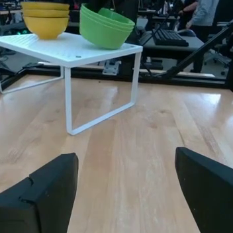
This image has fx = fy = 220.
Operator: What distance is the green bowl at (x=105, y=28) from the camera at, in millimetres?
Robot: about 430 mm
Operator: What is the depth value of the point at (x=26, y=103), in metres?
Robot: about 0.563 m
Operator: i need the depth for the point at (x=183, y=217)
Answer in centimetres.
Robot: about 28.8 cm
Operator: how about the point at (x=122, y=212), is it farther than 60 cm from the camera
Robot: no
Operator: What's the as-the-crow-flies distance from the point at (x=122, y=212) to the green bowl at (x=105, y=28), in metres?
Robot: about 0.338 m
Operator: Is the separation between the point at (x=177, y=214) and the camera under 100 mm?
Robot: no
